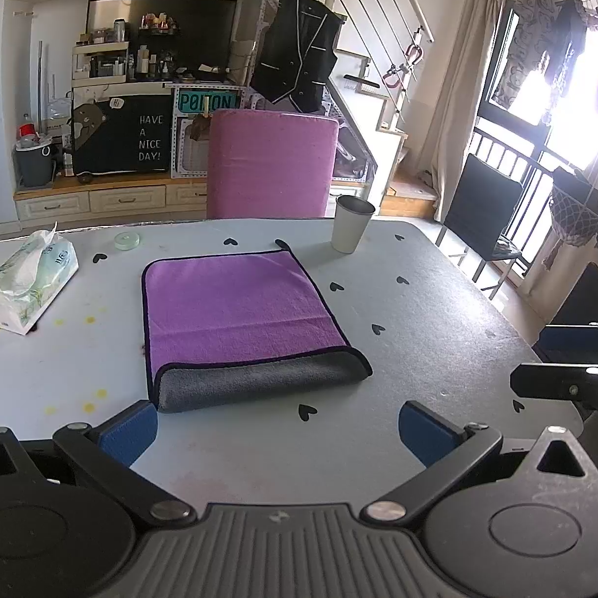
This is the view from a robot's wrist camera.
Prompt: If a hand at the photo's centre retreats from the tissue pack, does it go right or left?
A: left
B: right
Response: B

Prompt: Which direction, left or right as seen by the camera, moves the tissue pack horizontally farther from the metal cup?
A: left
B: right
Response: A

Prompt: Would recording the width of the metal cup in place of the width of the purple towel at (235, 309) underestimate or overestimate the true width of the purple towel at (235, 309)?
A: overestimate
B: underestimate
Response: B

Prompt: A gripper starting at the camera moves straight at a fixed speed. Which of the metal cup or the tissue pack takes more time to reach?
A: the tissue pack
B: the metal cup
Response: B

